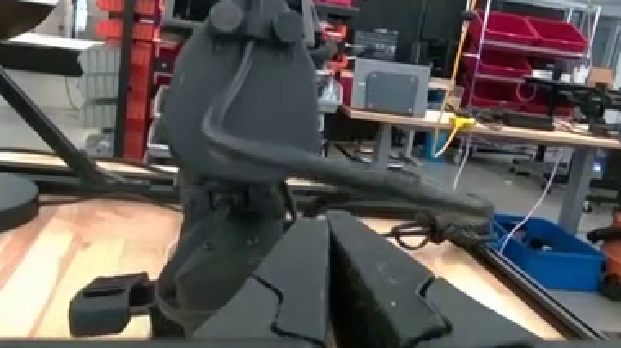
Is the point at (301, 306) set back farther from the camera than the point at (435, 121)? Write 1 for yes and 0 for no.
0

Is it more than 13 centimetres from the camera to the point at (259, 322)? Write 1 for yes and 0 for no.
0

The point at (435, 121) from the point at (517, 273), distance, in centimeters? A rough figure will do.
Straight line: 176 centimetres.

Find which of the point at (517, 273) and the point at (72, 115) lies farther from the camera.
The more distant is the point at (72, 115).

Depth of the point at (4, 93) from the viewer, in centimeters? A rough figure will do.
Roughly 64 centimetres from the viewpoint.

